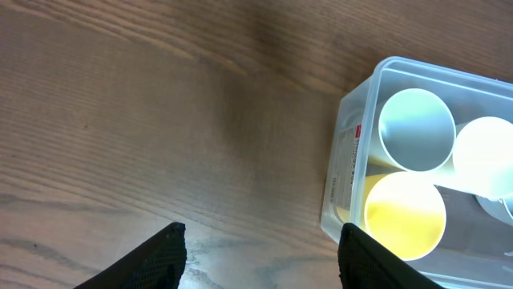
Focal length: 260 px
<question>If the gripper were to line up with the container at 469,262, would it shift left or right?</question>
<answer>right</answer>
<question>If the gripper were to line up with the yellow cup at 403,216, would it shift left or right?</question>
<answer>right</answer>
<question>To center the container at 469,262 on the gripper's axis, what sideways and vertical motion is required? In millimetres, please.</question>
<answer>265 mm to the right; 201 mm down</answer>
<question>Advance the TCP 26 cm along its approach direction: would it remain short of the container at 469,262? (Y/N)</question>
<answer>N</answer>
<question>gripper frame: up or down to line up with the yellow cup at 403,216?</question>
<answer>down</answer>
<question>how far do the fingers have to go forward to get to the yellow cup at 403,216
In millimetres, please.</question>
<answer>119 mm</answer>
